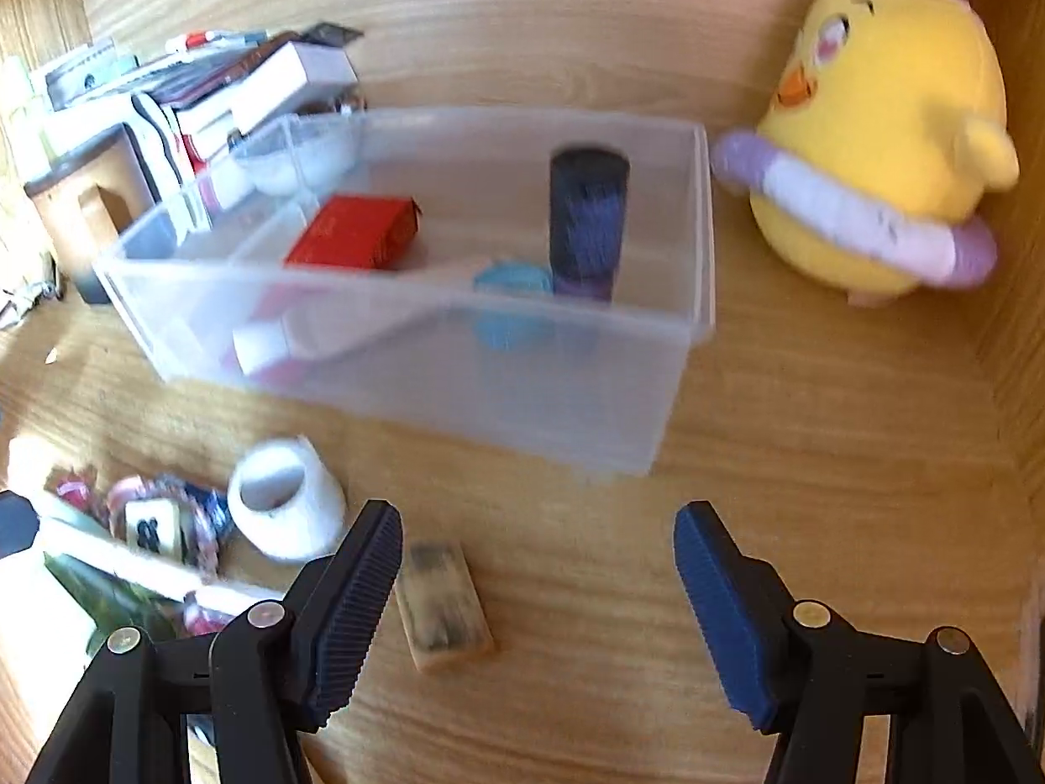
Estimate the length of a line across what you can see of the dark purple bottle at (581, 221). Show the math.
Real size ≈ 2.4 cm
Endpoints: (550, 218), (623, 226)
Size in the image = √((623 − 550)² + (226 − 218)²) = 73 px
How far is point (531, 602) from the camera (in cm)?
15.3
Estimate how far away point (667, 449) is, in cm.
18.9
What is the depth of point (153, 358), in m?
0.218
